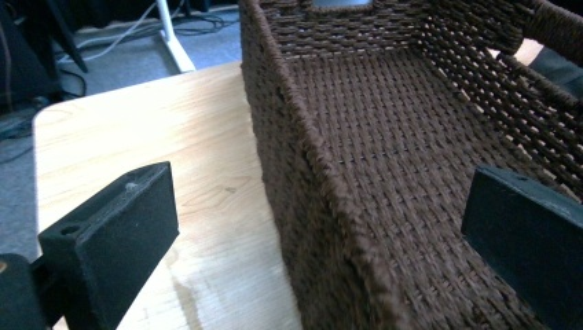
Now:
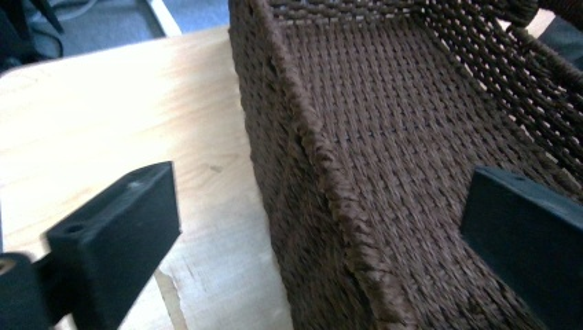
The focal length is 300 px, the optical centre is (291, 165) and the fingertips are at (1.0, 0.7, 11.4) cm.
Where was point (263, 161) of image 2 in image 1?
[273, 180]
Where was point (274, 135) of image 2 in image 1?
[283, 154]
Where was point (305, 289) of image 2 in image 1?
[314, 292]
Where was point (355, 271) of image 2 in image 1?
[351, 257]
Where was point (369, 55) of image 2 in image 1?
[370, 84]
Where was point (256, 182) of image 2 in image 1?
[268, 201]
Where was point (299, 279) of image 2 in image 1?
[307, 284]
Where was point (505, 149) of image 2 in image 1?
[504, 166]
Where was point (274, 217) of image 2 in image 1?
[284, 231]
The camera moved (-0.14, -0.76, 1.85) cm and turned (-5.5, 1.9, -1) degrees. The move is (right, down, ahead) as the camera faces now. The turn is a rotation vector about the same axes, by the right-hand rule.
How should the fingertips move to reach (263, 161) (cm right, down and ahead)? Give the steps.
In image 1: (273, 180)
Lens distortion: small
Corrected for the turn = (273, 180) rotated by (5.5, -1.9, 1) degrees = (263, 151)
Disparity in y = 151 − 161 = -10 px
Pixels from centre = 151 − 165 = -14 px
Depth = (focal length × move down − pixels from centre × move ahead) / disparity = (300 × (-0.76) − (-14) × 1.85) / (-10) = (-228 − (-25.9)) / (-10) = -202.1 / (-10) = 20.2 cm
Right of the camera = (x − centre x) × depth / focal length = (263 − 291) × 20.2 / 300 = -1.9 cm
Down from the camera = (y − centre y) × depth / focal length = (161 − 165) × 20.2 / 300 = -0.3 cm
From the fingertips = (right, down, depth) − fingertips = (-1.9, -0.3, 20.2) − (1.0, 0.7, 11.4) = (-2.9, -1.0, 8.8) cm
Between the fingers? no
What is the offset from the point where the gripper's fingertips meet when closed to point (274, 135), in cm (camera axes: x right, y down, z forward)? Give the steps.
In image 1: (283, 154)
Lens distortion: small
Corrected for the turn = (283, 154) rotated by (5.5, -1.9, 1) degrees = (273, 125)
Disparity in y = 125 − 135 = -10 px
Pixels from centre = 125 − 165 = -40 px
Depth = (focal length × move down − pixels from centre × move ahead) / disparity = (300 × (-0.76) − (-40) × 1.85) / (-10) = (-228 − (-74)) / (-10) = -154 / (-10) = 15.4 cm
Right of the camera = (x − centre x) × depth / focal length = (274 − 291) × 15.4 / 300 = -0.9 cm
Down from the camera = (y − centre y) × depth / focal length = (135 − 165) × 15.4 / 300 = -1.5 cm
From the fingertips = (right, down, depth) − fingertips = (-0.9, -1.5, 15.4) − (1.0, 0.7, 11.4) = (-1.9, -2.2, 4.0) cm
Between the fingers? no
